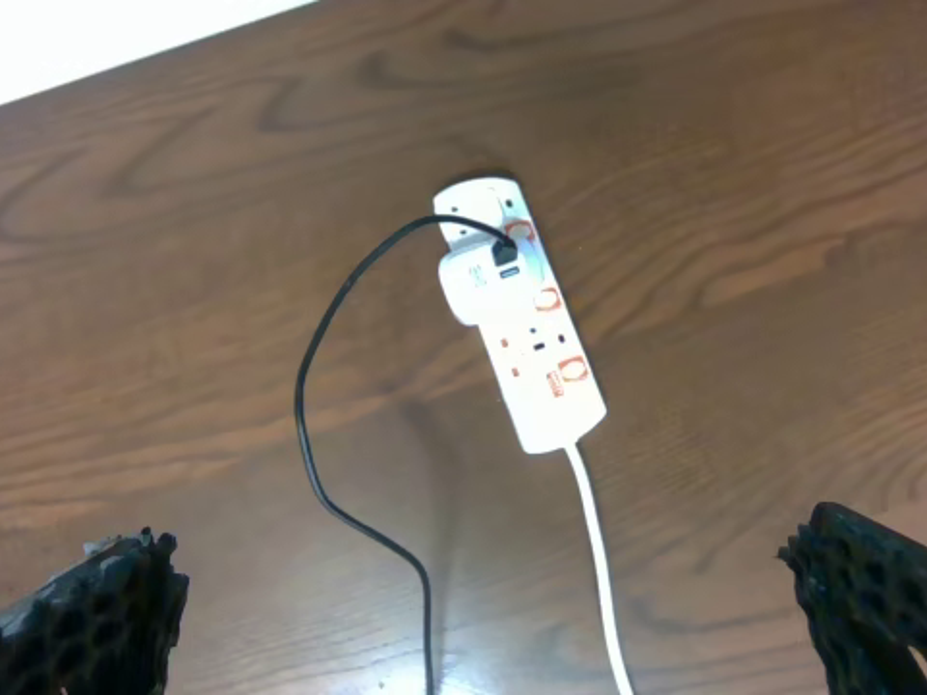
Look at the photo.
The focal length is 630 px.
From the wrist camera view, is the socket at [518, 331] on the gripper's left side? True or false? false
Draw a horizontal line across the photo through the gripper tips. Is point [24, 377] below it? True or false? false
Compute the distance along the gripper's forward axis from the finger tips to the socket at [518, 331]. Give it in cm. about 34.3 cm
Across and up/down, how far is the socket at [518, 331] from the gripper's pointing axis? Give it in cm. 3.6 cm right / 10.7 cm down
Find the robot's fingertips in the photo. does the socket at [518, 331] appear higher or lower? higher
